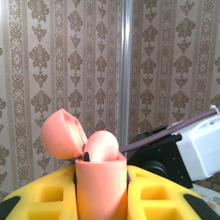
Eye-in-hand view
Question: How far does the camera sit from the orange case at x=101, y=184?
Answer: about 6.6 centimetres

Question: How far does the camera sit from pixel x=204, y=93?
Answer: about 67.0 centimetres

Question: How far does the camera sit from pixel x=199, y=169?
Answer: about 19.3 centimetres

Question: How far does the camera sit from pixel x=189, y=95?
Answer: about 70.3 centimetres

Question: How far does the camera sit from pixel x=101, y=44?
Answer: about 73.2 centimetres

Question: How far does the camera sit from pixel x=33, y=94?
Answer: about 51.9 centimetres

